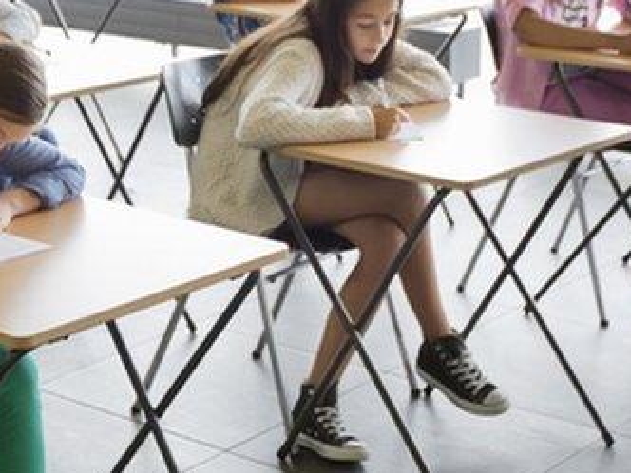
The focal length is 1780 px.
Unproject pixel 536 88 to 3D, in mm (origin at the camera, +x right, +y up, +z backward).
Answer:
(554, 374, -4536)

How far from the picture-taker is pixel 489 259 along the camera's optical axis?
5.10 meters

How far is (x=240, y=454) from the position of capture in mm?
3659

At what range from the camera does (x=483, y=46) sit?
6.72 meters

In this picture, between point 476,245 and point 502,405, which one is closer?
point 502,405

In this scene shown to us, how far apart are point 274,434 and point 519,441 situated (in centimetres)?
51

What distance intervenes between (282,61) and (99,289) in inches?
42.5

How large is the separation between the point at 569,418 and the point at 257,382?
693 millimetres

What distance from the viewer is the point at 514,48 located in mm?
4508

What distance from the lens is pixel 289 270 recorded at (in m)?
4.05

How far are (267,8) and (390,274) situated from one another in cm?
179

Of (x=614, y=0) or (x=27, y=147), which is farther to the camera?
(x=614, y=0)

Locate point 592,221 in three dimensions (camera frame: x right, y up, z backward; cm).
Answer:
(83, 5, -546)

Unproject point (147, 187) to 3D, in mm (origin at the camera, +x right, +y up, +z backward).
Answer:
(-550, 161, -5819)

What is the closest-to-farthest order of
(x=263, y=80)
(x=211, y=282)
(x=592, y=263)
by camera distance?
1. (x=211, y=282)
2. (x=263, y=80)
3. (x=592, y=263)

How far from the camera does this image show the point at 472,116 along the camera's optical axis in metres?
3.73

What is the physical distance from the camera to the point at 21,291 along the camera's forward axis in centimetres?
252

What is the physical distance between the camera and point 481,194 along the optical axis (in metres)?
5.79

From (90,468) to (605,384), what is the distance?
1.23 metres

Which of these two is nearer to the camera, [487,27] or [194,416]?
[194,416]

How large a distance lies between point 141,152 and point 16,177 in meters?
3.40

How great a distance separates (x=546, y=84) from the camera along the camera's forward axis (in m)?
4.53

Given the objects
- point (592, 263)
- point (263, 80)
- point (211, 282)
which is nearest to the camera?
point (211, 282)
